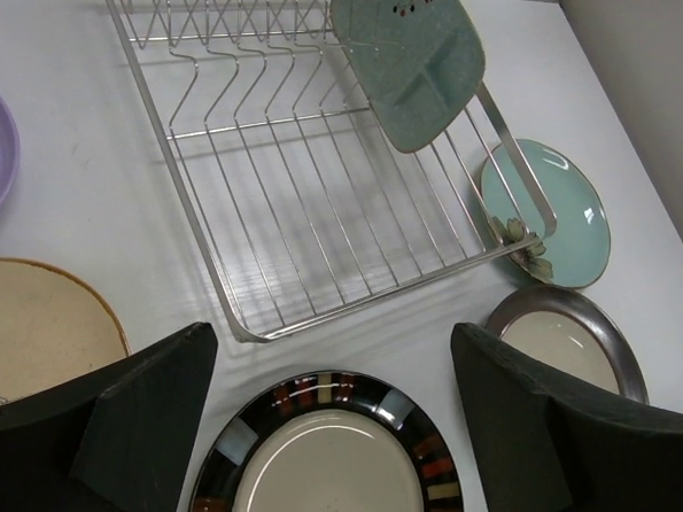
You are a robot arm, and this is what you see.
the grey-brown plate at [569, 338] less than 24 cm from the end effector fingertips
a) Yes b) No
b) No

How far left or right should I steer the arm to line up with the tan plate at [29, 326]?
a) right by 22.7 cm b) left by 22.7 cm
b) left by 22.7 cm

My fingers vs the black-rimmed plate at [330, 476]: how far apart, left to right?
Left by 0.9 cm

